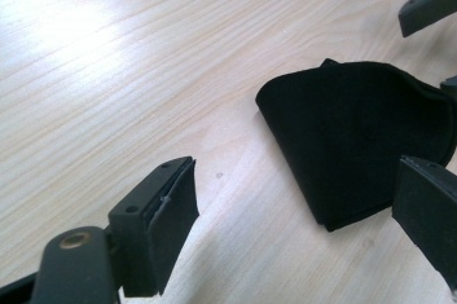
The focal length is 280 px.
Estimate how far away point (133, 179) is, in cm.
14.6
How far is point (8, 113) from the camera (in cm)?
15.5
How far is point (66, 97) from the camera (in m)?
0.16
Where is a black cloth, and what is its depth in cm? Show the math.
Location: (354, 115)
Edges: (289, 164), (437, 89)
Size in the image = sqrt((437 - 289)**2 + (164 - 89)**2) = 166 px
True size ~ 9.0 cm
Distance = focal length * true size / size in the image = 280 * 9.0 / 166 = 15.2 cm
